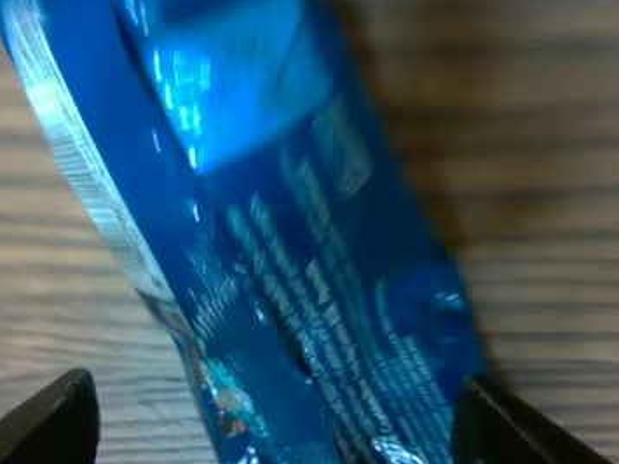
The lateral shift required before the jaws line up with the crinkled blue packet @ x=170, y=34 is 14 millimetres left.
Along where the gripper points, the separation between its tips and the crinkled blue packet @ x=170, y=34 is 11 millimetres.
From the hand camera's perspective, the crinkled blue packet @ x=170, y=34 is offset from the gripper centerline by 58 millimetres up.
